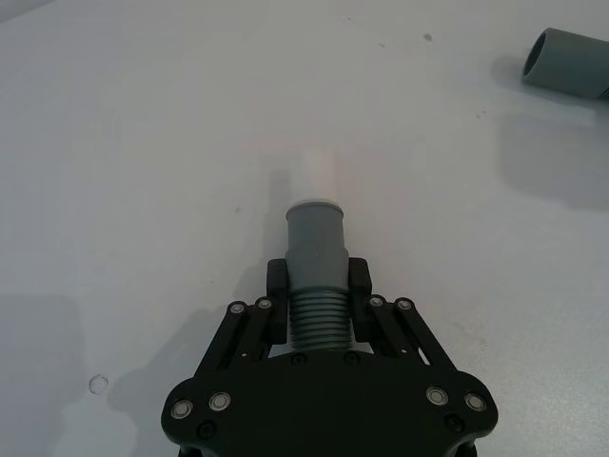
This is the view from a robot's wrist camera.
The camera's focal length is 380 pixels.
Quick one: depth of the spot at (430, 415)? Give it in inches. 3.8
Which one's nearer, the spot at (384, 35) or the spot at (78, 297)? spot at (78, 297)
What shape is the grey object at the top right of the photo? It is a cylinder, like a hollow tube.
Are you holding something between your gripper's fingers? Yes, a grey ribbed piece.
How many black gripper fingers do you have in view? There are two black gripper fingers.
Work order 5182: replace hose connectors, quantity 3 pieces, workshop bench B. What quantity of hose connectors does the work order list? The work order lists 3 pieces.
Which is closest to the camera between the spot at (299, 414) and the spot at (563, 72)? spot at (299, 414)
